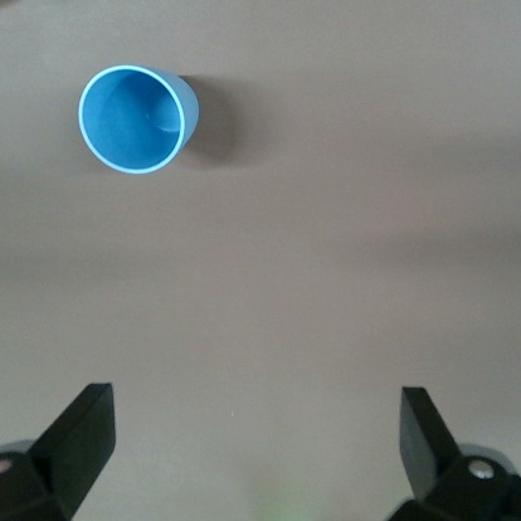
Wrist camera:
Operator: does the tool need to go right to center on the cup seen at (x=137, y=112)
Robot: No
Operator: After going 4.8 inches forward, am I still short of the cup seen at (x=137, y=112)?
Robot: Yes
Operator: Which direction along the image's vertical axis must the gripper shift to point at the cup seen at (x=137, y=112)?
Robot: Up
